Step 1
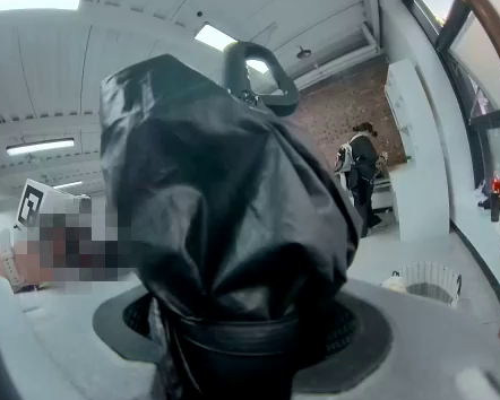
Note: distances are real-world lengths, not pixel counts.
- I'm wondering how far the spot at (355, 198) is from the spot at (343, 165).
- 1.4 feet.
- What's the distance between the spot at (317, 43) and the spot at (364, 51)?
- 2.4 feet.
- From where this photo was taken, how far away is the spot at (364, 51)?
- 5.7 feet.
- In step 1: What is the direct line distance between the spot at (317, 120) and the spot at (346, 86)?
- 2.6 feet.
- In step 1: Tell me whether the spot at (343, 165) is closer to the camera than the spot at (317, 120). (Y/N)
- Y.
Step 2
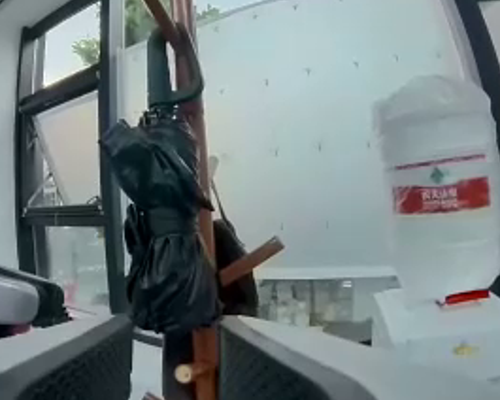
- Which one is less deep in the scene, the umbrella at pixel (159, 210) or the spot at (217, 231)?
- The umbrella at pixel (159, 210).
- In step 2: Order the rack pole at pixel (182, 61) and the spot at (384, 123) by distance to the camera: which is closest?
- The rack pole at pixel (182, 61).
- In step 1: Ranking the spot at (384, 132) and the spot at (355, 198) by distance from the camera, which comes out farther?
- The spot at (384, 132).
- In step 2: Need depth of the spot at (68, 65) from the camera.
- 4.9 feet.
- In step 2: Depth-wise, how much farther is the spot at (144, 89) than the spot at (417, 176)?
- 2.6 feet.
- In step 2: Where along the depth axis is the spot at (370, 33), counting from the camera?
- 3.5 feet.
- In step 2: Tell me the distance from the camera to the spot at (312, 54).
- 3.7 feet.
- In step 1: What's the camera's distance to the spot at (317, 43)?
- 6.3 feet.
